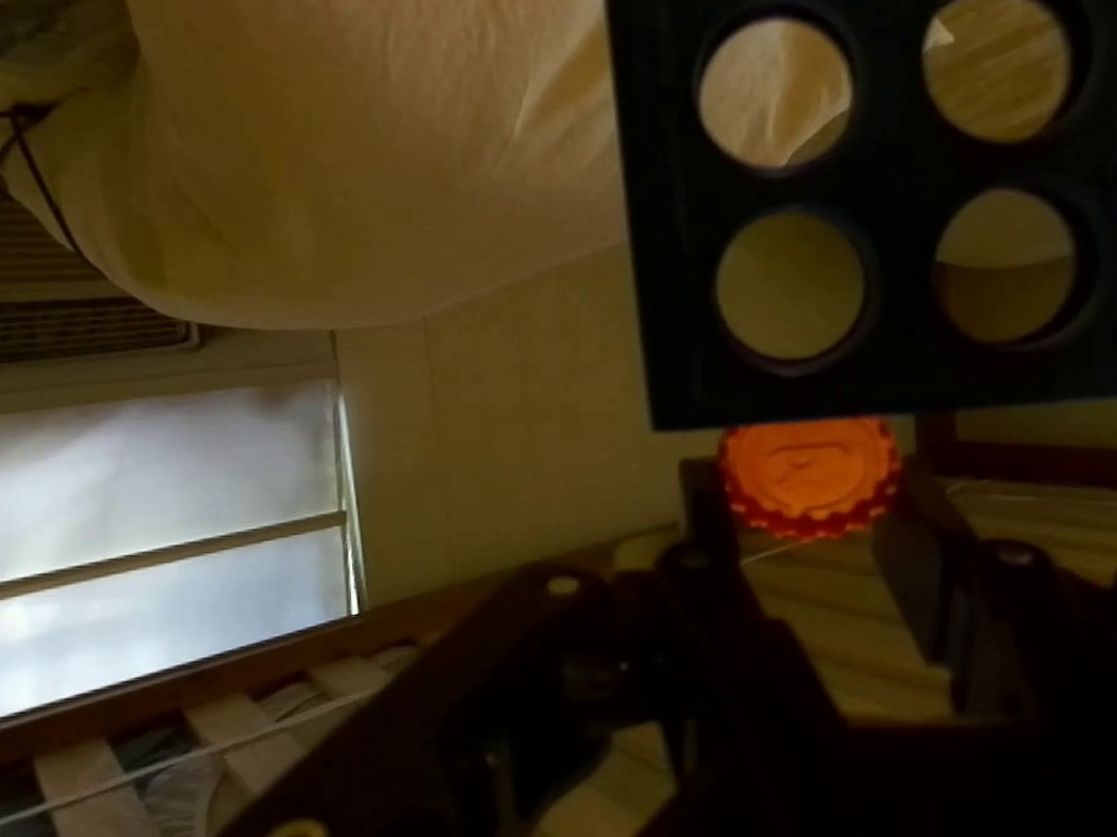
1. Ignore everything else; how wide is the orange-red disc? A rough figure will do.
2 cm
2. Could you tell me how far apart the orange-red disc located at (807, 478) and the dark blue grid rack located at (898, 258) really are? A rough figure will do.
4 cm
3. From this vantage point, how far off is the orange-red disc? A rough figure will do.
15 cm
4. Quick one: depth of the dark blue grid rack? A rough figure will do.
14 cm
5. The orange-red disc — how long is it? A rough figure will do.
3 cm
